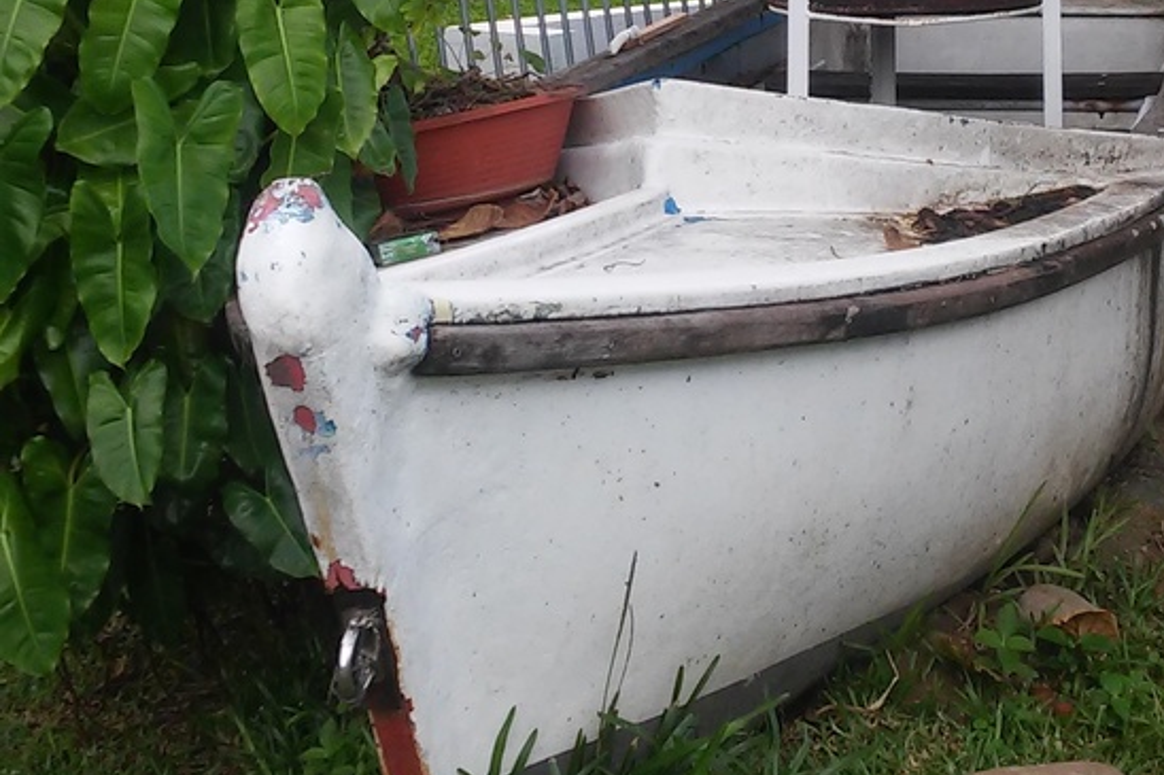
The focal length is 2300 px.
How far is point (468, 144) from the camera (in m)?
4.23
